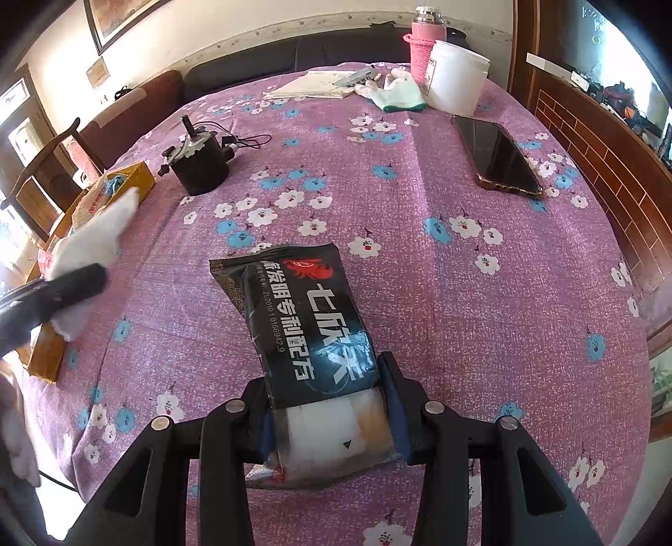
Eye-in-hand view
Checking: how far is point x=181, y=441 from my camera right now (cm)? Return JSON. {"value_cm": 6.3}
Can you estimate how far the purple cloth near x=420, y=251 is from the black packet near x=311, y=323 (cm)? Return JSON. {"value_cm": 10.0}
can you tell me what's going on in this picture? a black gripper holds a packet over a table with a purple flowered cloth, with a phone, a small black device, a white tub and a few other things on it.
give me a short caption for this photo a gripper grabbing a packet on a flowery purple tablecloth.
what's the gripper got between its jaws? it's holding a black and clear plastic packet with chinese writing on it.
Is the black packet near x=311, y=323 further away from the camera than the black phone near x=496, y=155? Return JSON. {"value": false}
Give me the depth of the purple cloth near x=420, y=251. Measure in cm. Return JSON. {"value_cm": 16.5}
